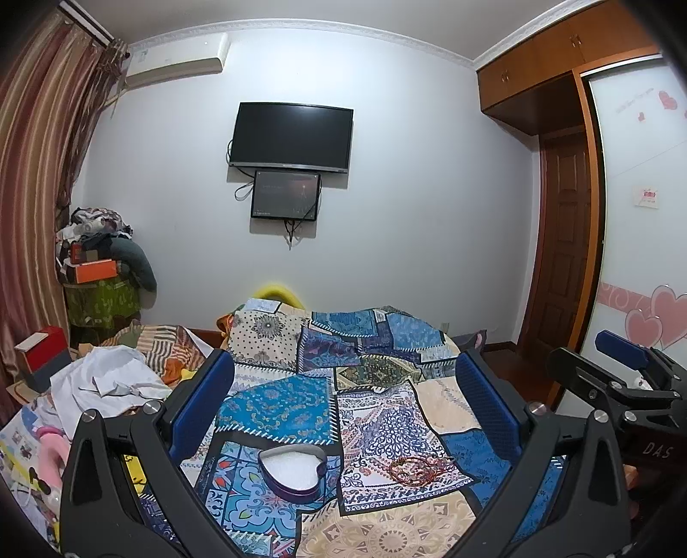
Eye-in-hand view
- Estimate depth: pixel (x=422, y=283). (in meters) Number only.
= 1.83
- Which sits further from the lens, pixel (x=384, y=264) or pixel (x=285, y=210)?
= pixel (x=384, y=264)
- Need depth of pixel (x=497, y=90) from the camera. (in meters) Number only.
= 1.39
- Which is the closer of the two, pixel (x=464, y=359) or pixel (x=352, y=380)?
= pixel (x=464, y=359)
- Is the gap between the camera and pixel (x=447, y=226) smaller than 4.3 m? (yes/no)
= Yes
